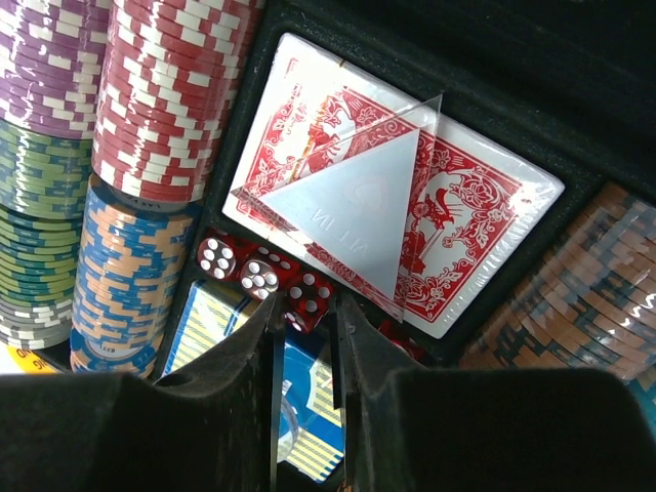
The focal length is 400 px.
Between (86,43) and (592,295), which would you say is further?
(86,43)

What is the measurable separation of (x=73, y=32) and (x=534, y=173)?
0.458 ft

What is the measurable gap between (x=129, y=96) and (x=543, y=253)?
0.128 m

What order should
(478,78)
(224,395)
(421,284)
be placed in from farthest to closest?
(421,284)
(478,78)
(224,395)

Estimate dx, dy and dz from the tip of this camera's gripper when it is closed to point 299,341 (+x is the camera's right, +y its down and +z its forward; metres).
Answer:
(-0.007, 0.017, 0.009)

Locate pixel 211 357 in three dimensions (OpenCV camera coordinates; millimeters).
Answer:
(-26, 24, 87)

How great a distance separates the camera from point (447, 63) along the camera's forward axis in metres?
0.091

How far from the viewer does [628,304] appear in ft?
0.317

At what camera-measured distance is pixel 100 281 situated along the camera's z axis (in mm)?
147

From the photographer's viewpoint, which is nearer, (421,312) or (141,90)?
(141,90)

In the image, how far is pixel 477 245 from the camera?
12.3cm

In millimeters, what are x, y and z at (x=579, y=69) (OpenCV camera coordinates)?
(53, -39, 85)

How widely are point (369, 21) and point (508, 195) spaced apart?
6.0 centimetres

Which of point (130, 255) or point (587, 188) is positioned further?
point (130, 255)

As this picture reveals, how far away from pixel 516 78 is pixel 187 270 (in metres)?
0.131

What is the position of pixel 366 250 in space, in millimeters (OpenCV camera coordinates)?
(11, 1, 127)

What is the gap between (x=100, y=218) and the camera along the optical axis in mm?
134

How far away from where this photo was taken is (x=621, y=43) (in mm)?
81

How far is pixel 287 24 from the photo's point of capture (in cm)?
11.3

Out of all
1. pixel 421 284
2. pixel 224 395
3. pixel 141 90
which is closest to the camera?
pixel 224 395

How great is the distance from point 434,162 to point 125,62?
90 millimetres

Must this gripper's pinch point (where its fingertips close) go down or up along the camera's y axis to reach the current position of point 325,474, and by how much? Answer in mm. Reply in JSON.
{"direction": "down", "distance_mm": 83}

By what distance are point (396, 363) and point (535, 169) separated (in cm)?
6.8

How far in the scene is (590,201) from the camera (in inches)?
4.25

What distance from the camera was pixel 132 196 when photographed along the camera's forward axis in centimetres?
13.7

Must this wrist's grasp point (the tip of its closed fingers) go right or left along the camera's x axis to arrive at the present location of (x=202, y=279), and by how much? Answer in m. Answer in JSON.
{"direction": "left", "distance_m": 0.046}

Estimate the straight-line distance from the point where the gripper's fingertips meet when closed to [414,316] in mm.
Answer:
36
